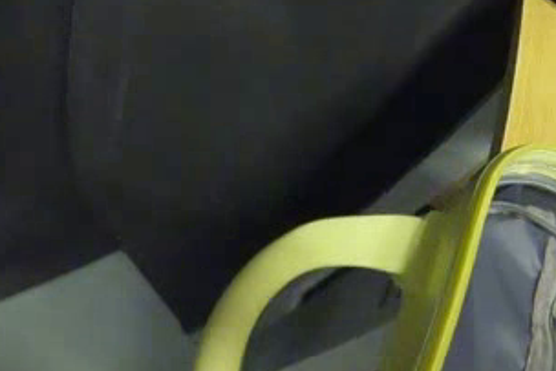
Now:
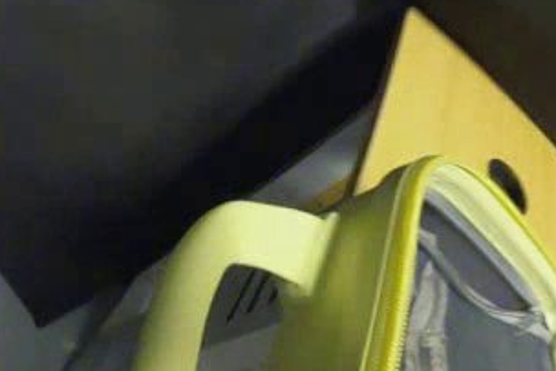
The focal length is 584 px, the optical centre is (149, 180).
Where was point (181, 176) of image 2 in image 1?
[322, 171]
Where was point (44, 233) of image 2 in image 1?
[193, 237]
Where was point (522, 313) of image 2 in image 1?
out of view
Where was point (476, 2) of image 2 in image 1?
out of view
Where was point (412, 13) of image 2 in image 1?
out of view
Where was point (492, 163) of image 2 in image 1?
out of view
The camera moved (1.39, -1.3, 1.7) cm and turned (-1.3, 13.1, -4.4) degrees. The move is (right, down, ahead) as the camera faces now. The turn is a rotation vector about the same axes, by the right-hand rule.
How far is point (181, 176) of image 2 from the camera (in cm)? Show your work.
In image 1: (322, 171)
Lens distortion: too large to triangulate
Depth ~ 75.5 cm
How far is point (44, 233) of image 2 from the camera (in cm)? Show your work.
In image 1: (193, 237)
Lens distortion: too large to triangulate
Depth ~ 82.5 cm
